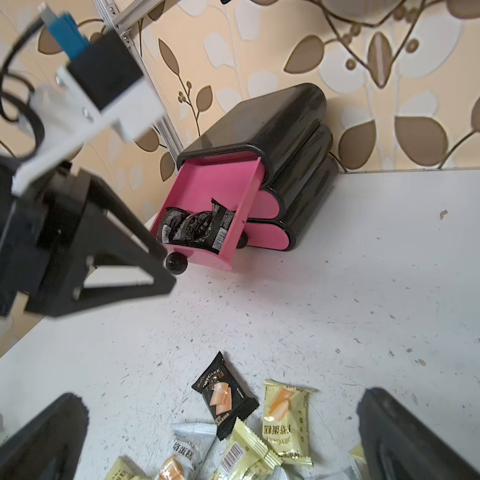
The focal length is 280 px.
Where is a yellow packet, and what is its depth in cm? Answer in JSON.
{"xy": [284, 432], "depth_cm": 26.8}
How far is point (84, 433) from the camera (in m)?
0.102
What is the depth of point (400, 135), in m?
0.498
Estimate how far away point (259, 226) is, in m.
0.466
